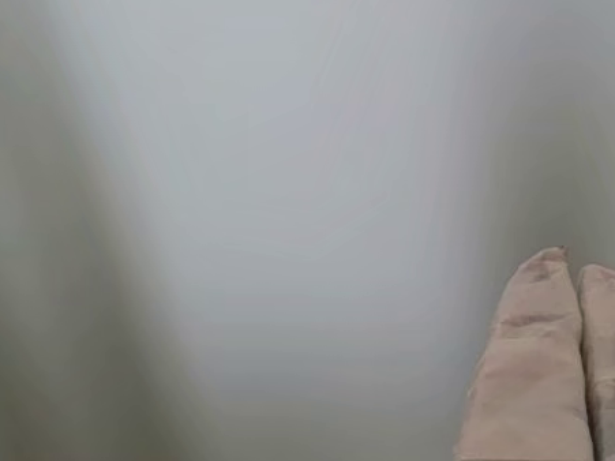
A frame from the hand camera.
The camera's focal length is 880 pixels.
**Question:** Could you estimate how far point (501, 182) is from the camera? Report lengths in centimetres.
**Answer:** Maybe 63.7 centimetres.

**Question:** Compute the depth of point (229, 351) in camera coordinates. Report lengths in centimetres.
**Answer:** Around 76.8 centimetres.

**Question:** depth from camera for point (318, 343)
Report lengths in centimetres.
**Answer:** It's 74.4 centimetres away.

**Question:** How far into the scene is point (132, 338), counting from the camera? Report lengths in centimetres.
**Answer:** I'd say 78.2 centimetres.

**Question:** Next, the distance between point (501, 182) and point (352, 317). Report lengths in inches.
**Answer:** roughly 6.8 inches

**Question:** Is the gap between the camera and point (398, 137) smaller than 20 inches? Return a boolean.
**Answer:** false

